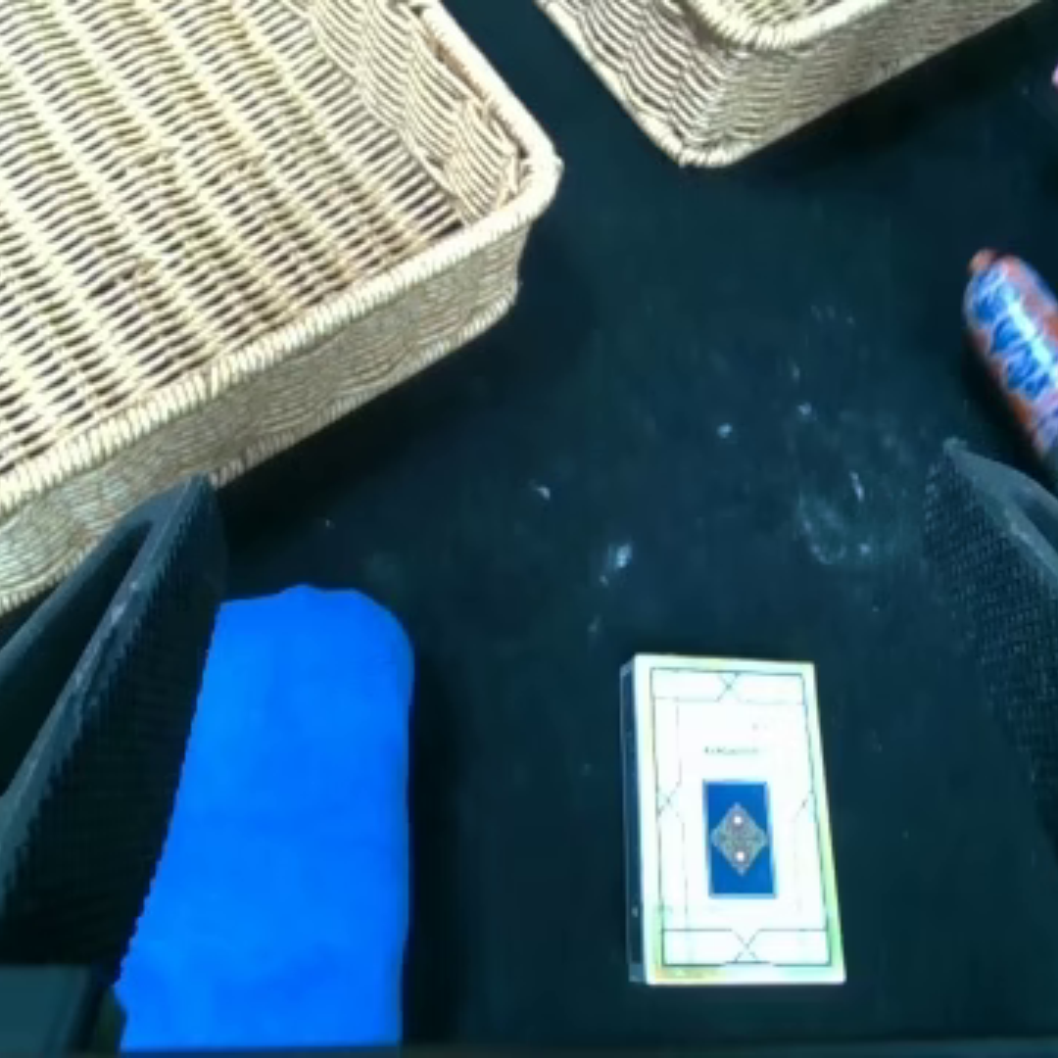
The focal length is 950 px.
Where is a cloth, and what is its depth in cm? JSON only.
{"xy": [263, 968], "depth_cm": 22.2}
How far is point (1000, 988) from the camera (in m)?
0.295
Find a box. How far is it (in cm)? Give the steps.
Position in the image: (733, 915)
Endpoints: (728, 660), (738, 983)
Apparent size = √((738 − 728)² + (983 − 660)²) = 323 px
Actual size ≈ 9.4 cm
Distance from the camera = focal length × actual size / apparent size = 950 × 9.4 / 323 = 27.6 cm
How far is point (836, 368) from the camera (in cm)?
37.3
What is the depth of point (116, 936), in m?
0.089
